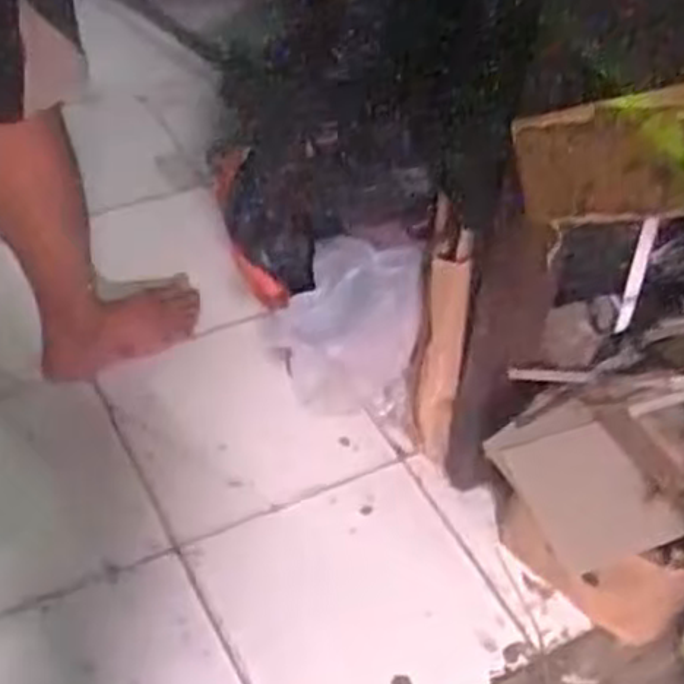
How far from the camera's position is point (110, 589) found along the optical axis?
114.7 centimetres

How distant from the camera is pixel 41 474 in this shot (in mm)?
1259

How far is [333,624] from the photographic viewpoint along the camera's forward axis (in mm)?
1153

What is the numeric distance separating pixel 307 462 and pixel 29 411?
350 mm

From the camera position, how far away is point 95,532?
1191 millimetres

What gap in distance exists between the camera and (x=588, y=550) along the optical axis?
43.17 inches

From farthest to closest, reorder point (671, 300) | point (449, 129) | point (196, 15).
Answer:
point (196, 15), point (449, 129), point (671, 300)

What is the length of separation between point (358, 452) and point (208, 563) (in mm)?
234

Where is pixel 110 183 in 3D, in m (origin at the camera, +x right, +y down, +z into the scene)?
(-0.379, -0.260, 1.745)

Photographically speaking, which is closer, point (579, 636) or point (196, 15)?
point (579, 636)

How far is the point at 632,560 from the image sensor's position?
42.76 inches

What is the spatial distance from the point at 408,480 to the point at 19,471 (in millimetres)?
464

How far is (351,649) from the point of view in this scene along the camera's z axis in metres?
1.137

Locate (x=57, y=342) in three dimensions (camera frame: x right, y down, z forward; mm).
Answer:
(-346, 1, 1302)

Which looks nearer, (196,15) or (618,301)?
(618,301)

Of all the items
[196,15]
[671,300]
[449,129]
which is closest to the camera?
[671,300]

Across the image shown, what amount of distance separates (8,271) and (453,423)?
2.104ft

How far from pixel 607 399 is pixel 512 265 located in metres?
0.173

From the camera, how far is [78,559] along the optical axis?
45.99 inches

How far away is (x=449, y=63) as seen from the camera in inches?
46.93

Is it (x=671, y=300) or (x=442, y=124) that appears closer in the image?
(x=671, y=300)

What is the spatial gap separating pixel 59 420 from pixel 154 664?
35.5cm

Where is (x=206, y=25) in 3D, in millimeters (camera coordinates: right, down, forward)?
(-246, -575, 1932)
